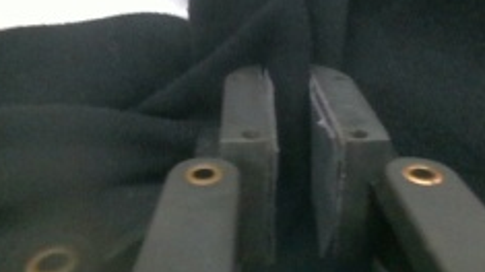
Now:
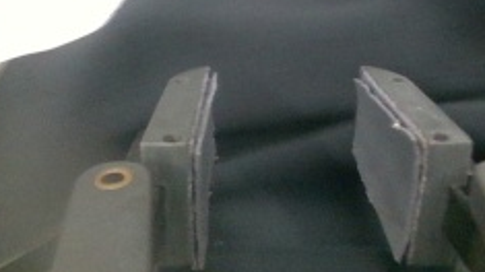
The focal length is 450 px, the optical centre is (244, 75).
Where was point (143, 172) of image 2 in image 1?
on the gripper
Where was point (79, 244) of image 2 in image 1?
on the gripper
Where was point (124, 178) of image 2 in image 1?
on the gripper
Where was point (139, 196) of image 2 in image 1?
on the gripper
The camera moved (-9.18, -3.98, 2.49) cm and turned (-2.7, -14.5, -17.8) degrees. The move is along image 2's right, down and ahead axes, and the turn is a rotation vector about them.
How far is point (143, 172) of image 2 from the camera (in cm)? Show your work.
Same point in image 1: it moves with the camera, so can't triangulate
Depth ≈ 7.2 cm
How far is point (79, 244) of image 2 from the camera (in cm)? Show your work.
Same point in image 1: it moves with the camera, so can't triangulate
Depth ≈ 5.5 cm
